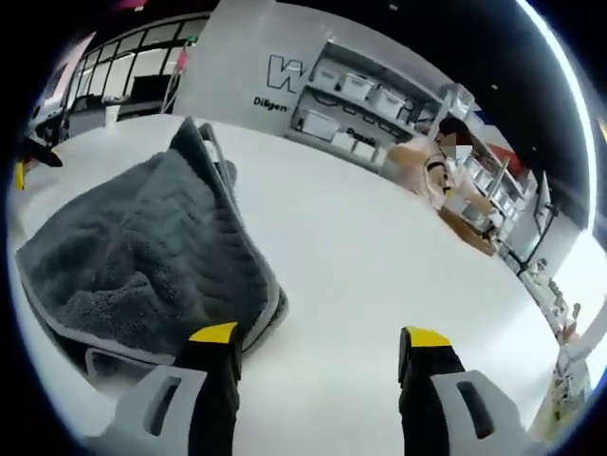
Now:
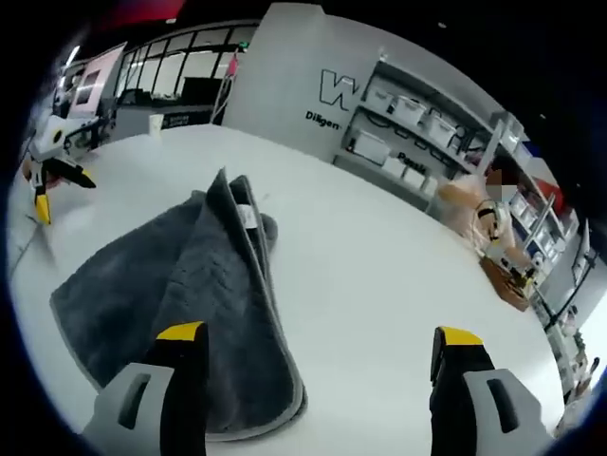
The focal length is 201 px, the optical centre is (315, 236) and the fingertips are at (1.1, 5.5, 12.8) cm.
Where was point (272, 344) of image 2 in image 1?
[240, 250]
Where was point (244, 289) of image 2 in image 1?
[209, 205]
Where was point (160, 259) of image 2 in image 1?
[124, 200]
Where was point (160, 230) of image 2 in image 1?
[124, 181]
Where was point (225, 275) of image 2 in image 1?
[188, 191]
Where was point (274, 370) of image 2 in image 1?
[243, 274]
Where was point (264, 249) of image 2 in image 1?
[227, 179]
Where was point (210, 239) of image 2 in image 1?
[175, 169]
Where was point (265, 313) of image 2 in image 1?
[230, 223]
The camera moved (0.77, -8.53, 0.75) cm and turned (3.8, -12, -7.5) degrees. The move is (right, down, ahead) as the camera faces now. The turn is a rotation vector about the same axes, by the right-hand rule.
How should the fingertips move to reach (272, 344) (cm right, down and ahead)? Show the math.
Same point in image 1: (240, 250)
Lens distortion: too large to triangulate
Depth ≈ 16.8 cm
Right of the camera ≈ -4.0 cm
Down from the camera ≈ 10.3 cm
Offset = (right, down, depth) - fingertips = (-4.0, 10.3, 16.8) - (1.1, 5.5, 12.8) = (-5.1, 4.8, 4.0) cm
Between the fingers? no
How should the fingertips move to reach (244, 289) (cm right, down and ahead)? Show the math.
Same point in image 1: (209, 205)
Lens distortion: too large to triangulate
Depth ≈ 19.3 cm
Right of the camera ≈ -7.3 cm
Down from the camera ≈ 5.5 cm
Offset = (right, down, depth) - fingertips = (-7.3, 5.5, 19.3) - (1.1, 5.5, 12.8) = (-8.4, 0.0, 6.5) cm
Between the fingers? no
